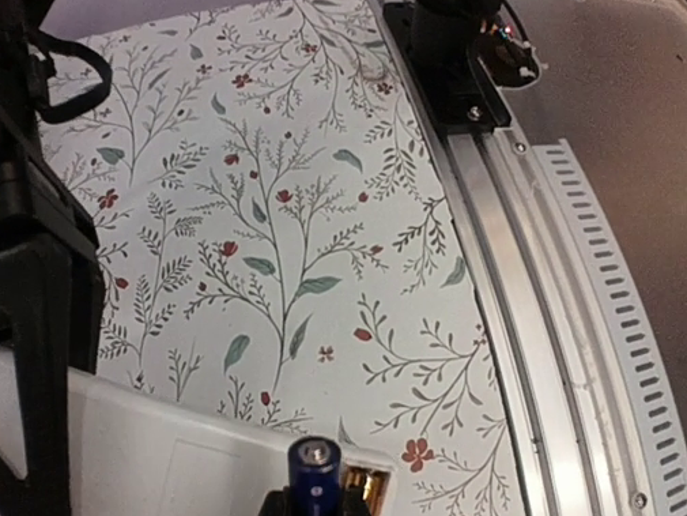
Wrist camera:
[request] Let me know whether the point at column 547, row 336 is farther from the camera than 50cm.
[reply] No
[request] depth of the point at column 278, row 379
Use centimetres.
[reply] Maybe 26.7cm.
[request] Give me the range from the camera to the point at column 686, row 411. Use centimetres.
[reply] It's about 25.2cm away.
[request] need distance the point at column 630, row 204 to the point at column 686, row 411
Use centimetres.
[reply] 17.0cm or so.
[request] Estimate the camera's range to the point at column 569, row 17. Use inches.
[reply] I'd say 18.7in.
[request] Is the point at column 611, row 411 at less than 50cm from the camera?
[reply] Yes
